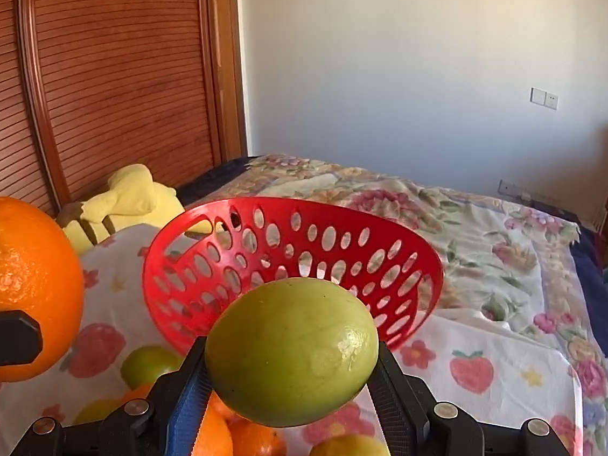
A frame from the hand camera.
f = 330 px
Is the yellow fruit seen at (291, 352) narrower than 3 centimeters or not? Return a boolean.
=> false
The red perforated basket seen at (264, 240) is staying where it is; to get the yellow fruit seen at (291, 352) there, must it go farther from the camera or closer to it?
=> farther
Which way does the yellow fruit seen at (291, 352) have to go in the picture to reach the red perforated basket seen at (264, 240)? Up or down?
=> up
